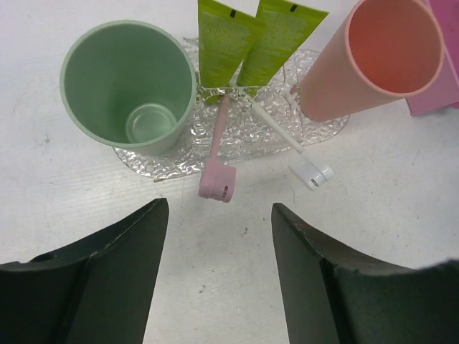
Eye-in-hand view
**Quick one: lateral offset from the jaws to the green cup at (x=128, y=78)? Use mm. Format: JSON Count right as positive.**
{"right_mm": -85}

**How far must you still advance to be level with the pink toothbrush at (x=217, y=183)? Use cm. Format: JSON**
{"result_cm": 2.5}

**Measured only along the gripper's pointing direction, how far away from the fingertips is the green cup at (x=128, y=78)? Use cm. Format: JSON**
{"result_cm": 14.0}

